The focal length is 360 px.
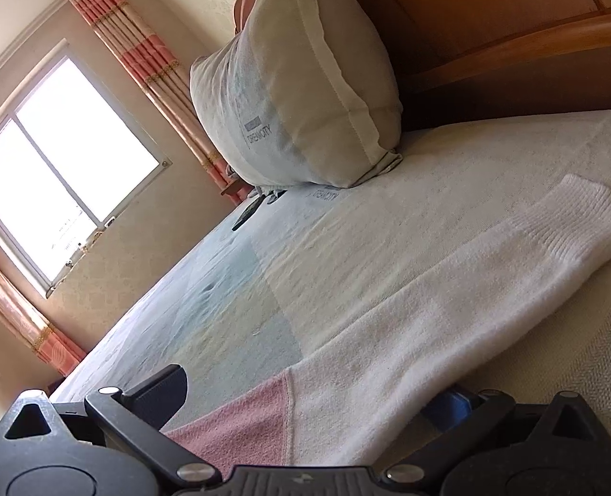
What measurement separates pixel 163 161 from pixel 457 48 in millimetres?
2232

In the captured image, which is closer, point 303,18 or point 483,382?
point 483,382

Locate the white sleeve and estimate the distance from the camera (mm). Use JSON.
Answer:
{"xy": [434, 308], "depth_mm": 173}

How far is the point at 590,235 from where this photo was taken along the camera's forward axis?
118 mm

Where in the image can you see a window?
(62, 165)

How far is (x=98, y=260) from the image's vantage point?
7.298 feet

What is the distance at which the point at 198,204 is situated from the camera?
2313 mm

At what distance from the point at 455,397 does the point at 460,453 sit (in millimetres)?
36

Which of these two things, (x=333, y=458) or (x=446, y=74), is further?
(x=446, y=74)

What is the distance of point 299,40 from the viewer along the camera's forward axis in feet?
1.273

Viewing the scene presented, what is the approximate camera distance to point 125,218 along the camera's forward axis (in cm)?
223.2

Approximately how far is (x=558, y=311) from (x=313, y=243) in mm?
289

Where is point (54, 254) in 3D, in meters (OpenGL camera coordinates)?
(-1.889, 0.006, -2.213)

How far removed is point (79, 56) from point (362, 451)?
9.505 ft

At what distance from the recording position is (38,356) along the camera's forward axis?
2098 mm

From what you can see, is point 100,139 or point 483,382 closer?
point 483,382

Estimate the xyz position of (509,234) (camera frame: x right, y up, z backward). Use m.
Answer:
(0.111, 0.010, -0.173)

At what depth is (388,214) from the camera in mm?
319

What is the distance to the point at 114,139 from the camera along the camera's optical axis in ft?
7.219
